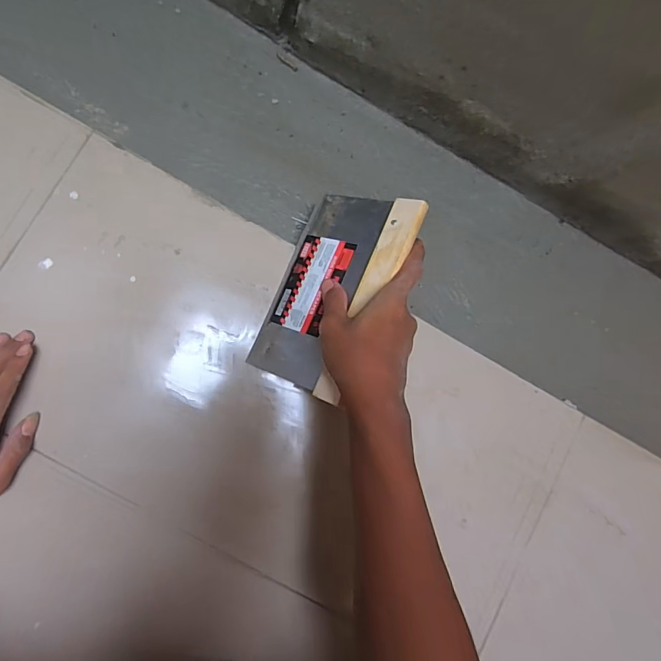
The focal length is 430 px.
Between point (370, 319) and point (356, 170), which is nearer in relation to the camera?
point (370, 319)

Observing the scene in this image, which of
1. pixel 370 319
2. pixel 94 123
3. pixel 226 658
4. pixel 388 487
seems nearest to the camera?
pixel 388 487

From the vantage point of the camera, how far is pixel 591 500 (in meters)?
0.518

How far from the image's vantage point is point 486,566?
1.553 feet

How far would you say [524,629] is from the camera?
0.478 meters

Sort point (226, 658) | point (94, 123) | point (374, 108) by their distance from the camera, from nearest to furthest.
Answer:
point (226, 658) < point (94, 123) < point (374, 108)

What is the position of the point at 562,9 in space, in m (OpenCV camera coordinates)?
(0.178, -0.255, 0.361)

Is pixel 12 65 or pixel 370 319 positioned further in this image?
pixel 12 65

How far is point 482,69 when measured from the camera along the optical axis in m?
0.426

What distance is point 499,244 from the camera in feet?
1.781

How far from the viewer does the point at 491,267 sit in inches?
21.35

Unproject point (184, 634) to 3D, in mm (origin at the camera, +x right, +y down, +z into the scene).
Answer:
(-139, 281, 390)

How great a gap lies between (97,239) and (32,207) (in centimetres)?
7.0

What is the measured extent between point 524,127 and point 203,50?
1.193ft

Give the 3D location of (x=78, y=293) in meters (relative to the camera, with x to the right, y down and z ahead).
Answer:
(-0.253, -0.038, 0.396)

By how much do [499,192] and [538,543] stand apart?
1.301ft

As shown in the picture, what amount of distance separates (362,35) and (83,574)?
1.969 ft

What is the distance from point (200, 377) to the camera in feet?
1.388

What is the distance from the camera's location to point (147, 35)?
46.2cm

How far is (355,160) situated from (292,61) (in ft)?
0.454

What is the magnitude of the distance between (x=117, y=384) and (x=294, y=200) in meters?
0.279

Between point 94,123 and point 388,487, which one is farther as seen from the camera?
point 94,123

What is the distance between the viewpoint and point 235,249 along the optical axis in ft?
1.419
